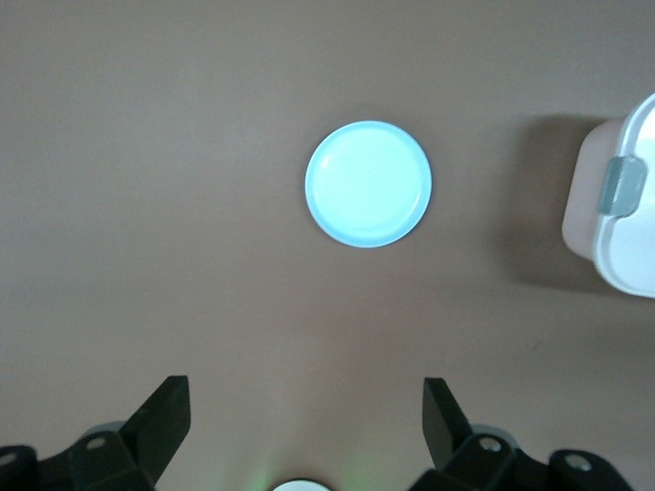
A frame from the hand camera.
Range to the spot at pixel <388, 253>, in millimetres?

622mm

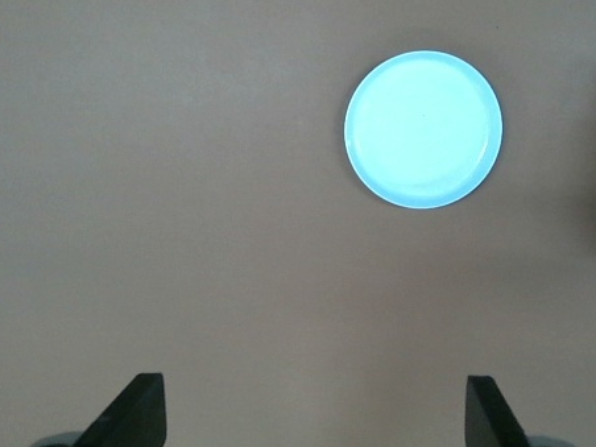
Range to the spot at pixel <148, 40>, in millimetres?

636mm

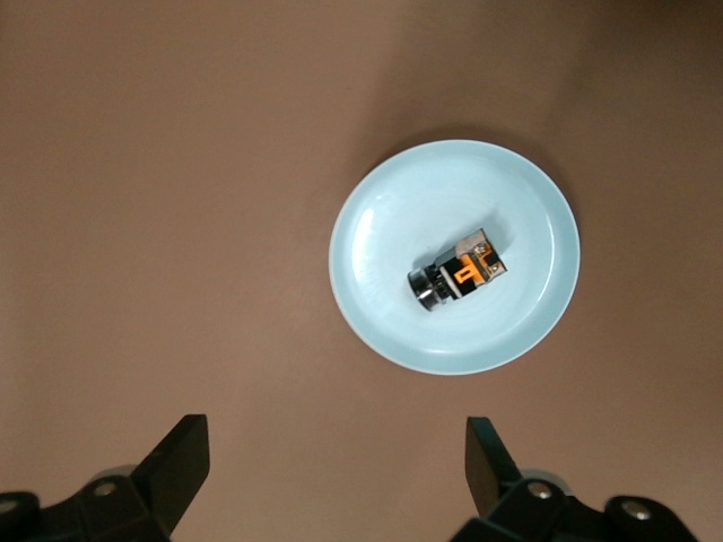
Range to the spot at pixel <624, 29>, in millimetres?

282mm

